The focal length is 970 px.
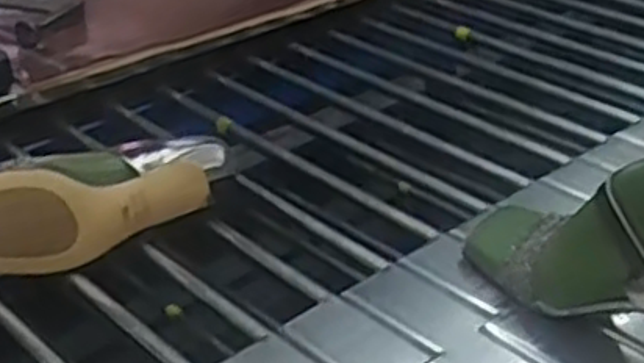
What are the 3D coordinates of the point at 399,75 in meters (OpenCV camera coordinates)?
(0.090, -0.123, 1.133)

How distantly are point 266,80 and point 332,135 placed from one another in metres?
0.145

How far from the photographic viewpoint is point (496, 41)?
4.062 feet

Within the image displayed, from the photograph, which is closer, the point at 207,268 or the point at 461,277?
the point at 461,277

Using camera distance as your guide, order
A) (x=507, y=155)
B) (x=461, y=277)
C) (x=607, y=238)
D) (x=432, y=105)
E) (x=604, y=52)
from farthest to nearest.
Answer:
1. (x=604, y=52)
2. (x=432, y=105)
3. (x=507, y=155)
4. (x=461, y=277)
5. (x=607, y=238)

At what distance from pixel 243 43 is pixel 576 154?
0.428 meters

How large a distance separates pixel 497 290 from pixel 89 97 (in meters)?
0.526

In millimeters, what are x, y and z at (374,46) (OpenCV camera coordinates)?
(64, -166, 1193)

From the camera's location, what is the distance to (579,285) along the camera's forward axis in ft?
2.202

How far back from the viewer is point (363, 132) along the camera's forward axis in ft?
3.296

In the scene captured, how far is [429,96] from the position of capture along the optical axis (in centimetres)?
108.2

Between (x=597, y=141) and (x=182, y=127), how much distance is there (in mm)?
418

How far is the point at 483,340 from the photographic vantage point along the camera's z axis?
27.42 inches

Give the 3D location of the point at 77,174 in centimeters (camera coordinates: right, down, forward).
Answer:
(-19.3, -0.5, 76.1)

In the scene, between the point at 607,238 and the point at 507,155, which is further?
the point at 507,155

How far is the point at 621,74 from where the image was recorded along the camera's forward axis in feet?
3.654

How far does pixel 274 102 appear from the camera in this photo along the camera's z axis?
1.054 meters

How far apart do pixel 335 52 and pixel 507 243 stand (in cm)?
46.8

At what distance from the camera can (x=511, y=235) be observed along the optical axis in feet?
2.528

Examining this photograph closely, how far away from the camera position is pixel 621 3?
136.8cm

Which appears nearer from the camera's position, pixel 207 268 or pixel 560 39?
pixel 207 268

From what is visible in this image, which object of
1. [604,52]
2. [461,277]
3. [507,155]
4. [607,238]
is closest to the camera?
[607,238]

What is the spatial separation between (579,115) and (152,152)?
466mm
